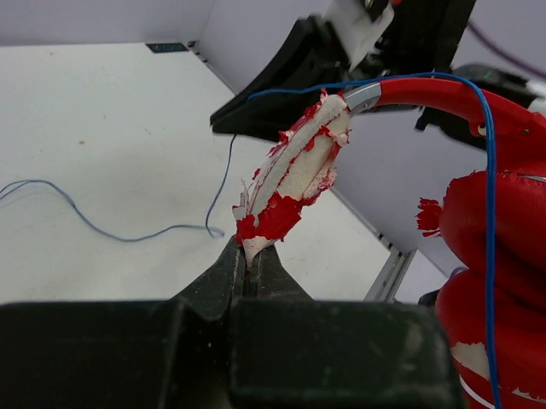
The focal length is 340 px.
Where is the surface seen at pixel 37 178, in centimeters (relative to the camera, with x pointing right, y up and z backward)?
(-29.8, 3.8, -43.0)

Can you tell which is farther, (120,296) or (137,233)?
(137,233)

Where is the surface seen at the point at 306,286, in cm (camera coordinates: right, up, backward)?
(6.6, -12.9, -54.8)

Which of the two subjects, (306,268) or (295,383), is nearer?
(295,383)

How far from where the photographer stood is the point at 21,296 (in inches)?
13.69

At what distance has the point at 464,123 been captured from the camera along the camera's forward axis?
0.289 meters

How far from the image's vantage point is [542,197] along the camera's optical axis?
5.01 inches

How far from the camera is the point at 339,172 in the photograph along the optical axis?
31.33 inches

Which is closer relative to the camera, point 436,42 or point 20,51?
point 436,42

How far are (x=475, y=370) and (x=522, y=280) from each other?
0.045m

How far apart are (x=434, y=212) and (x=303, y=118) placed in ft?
0.318

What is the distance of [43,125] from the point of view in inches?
18.91

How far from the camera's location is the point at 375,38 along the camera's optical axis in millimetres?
254

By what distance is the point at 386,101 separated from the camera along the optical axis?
13.2 centimetres

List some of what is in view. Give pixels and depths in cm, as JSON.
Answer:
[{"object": "peeling red-and-white headband", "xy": [294, 170], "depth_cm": 12.4}, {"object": "table", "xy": [94, 260], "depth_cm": 40.6}]

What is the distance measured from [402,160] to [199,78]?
1.573 ft

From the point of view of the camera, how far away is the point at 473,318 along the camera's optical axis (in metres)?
0.151

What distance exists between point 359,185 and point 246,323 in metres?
0.778
